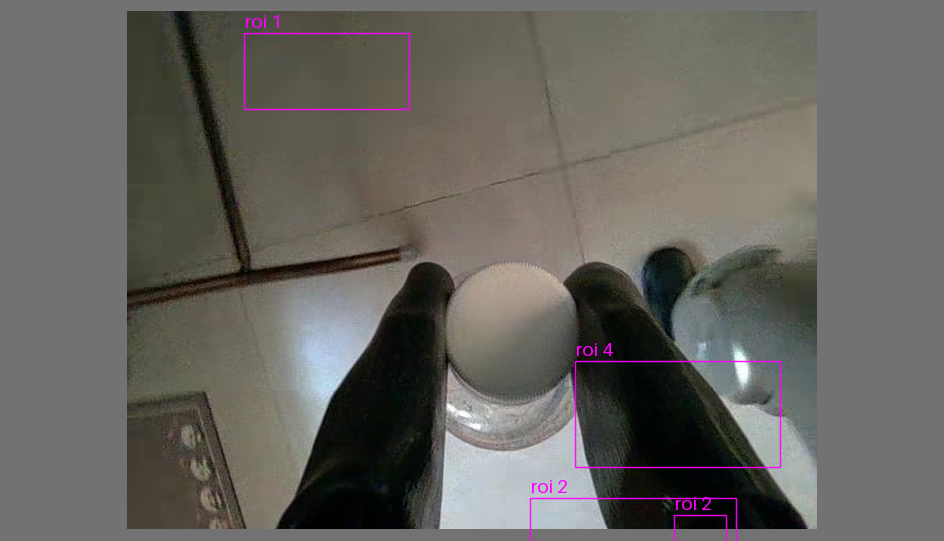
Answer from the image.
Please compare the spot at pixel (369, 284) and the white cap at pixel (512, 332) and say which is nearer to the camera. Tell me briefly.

It's the white cap at pixel (512, 332).

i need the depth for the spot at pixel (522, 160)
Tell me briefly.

63.4 cm, roughly.

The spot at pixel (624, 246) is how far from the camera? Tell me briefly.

61.9 cm.

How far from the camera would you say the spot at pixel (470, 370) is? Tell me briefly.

It's about 8.1 cm away.

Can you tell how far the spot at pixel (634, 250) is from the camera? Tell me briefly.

Roughly 61.7 cm from the viewpoint.

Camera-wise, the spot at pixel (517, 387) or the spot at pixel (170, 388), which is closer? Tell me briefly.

The spot at pixel (517, 387) is the nearer one.

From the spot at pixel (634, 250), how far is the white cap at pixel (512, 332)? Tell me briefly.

My estimate is 57.6 cm.

